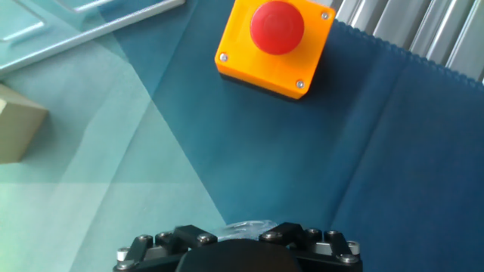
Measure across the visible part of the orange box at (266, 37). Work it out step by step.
Actual size: about 7.8 cm
Endpoints: (227, 23), (320, 56)
Size in pixels = sqrt((320 - 227)^2 + (56 - 23)^2) = 99 px
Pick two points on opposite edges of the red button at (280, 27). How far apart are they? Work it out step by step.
Actual size: about 3.8 cm
Endpoints: (250, 27), (303, 27)
Size in pixels = 303 - 250 = 53 px
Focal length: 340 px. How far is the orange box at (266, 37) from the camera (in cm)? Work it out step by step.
Distance = focal length * actual size / size in pixels = 340 * 7.8 / 99 = 26.8 cm
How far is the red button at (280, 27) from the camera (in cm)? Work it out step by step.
Distance = focal length * actual size / size in pixels = 340 * 3.8 / 53 = 24.4 cm
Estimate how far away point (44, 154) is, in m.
0.328
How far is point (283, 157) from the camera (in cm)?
32.7
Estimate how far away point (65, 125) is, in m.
0.329
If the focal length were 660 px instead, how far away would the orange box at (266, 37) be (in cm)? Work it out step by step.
Distance = focal length * actual size / size in pixels = 660 * 7.8 / 99 = 52.0 cm
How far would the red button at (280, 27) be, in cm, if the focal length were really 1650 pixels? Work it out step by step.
Distance = focal length * actual size / size in pixels = 1650 * 3.8 / 53 = 118.3 cm
